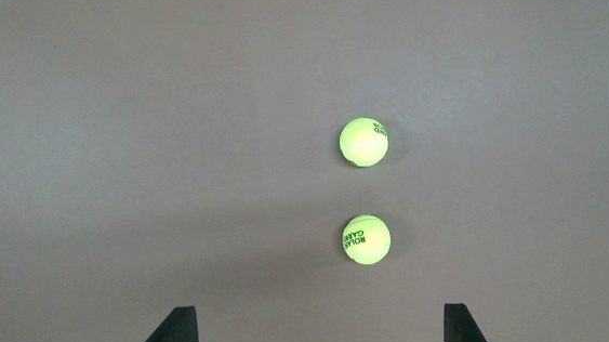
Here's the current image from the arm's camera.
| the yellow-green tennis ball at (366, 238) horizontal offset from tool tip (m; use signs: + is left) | -0.038 |
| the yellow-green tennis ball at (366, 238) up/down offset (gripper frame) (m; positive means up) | -0.092 |
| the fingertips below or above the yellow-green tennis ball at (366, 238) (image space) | below |
